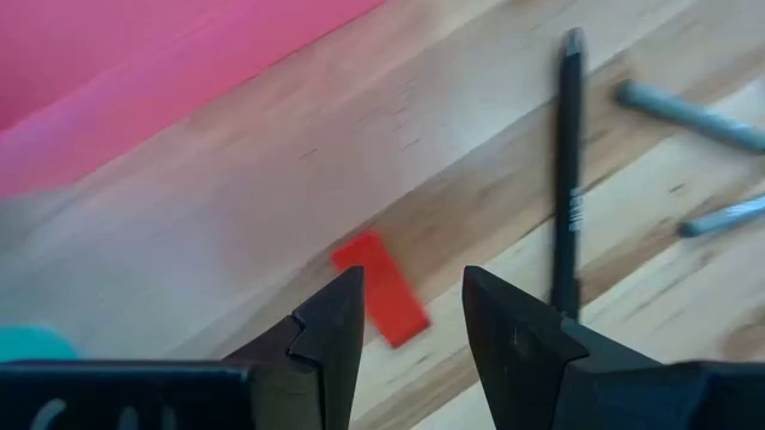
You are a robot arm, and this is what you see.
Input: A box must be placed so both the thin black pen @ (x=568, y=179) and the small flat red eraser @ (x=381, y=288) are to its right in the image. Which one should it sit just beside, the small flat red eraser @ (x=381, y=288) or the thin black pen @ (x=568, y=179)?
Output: the small flat red eraser
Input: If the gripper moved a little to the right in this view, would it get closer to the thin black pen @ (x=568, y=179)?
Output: yes
